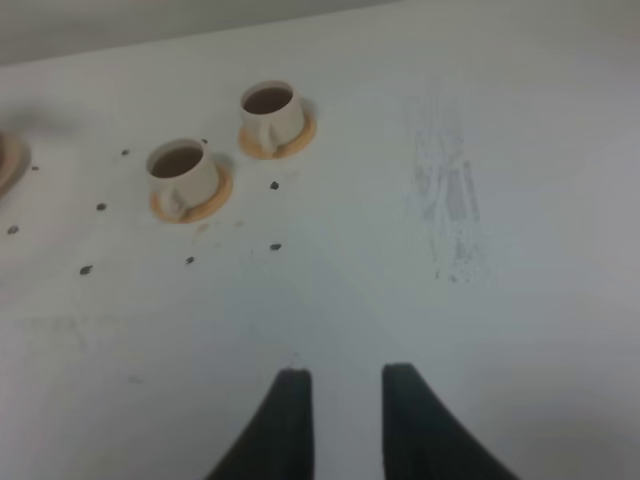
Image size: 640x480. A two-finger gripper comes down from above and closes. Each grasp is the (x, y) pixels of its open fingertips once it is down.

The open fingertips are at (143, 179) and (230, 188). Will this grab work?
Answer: Yes

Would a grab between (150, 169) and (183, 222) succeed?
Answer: Yes

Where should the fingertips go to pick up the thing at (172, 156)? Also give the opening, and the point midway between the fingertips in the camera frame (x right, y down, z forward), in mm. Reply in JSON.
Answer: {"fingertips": [[145, 201], [228, 164]], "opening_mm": 79, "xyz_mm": [-115, -54, 530]}

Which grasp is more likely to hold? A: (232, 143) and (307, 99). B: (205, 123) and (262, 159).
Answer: A

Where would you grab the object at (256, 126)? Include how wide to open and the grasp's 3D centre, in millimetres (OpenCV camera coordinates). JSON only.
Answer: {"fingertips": [[234, 134], [315, 110]], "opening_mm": 78, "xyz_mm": [-40, -114, 564]}

